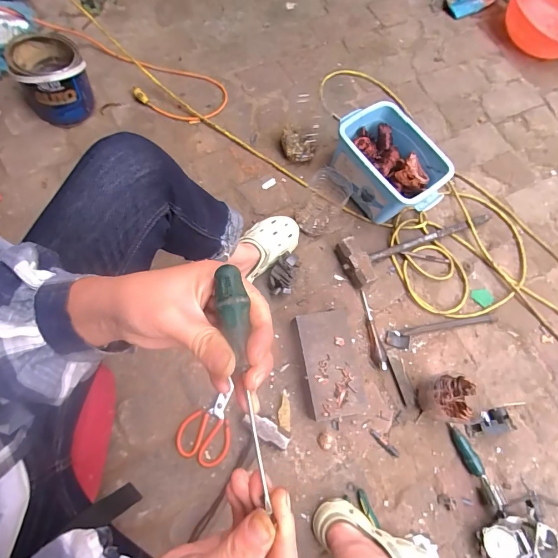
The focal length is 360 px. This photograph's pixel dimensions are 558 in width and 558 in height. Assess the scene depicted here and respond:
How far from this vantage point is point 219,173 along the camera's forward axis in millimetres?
943

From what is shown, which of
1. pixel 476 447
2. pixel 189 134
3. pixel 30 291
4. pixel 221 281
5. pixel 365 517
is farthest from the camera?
pixel 189 134

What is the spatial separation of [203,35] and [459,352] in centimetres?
113.1

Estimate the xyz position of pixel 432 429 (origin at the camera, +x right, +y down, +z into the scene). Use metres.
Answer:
(0.344, 0.340, 0.841)

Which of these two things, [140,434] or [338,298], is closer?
[140,434]

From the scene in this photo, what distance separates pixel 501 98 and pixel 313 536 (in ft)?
4.562

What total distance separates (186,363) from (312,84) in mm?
933

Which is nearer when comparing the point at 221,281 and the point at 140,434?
the point at 221,281

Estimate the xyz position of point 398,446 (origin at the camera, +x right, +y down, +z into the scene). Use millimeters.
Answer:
(263, 371, 820)

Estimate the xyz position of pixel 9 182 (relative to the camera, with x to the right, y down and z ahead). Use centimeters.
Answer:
(-65.1, -23.3, 80.9)

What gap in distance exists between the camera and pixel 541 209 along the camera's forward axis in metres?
1.090

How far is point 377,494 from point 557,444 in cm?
44.8

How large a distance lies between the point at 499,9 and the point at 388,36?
450mm

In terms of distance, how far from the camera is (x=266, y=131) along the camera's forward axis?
0.990 metres

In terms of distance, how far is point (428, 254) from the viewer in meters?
0.974

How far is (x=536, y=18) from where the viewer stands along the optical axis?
128.6cm

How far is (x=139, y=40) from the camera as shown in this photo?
984mm

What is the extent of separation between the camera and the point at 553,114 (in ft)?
4.014

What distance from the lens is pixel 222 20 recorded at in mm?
1046

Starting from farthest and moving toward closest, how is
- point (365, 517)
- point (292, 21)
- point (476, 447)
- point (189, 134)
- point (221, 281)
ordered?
point (292, 21) → point (189, 134) → point (476, 447) → point (365, 517) → point (221, 281)

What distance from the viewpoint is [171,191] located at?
1.458ft

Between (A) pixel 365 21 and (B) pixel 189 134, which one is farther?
(A) pixel 365 21

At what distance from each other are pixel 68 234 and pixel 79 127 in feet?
2.193
